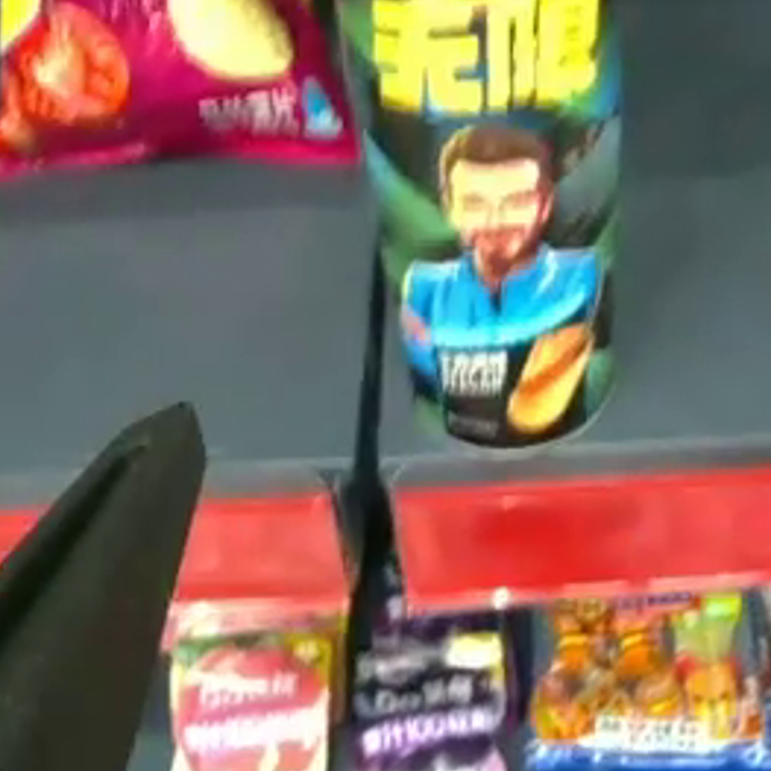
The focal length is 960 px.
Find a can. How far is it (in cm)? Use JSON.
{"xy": [479, 27], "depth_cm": 18.6}
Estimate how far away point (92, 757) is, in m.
0.09
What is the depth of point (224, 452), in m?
0.30
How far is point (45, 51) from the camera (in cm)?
36.1
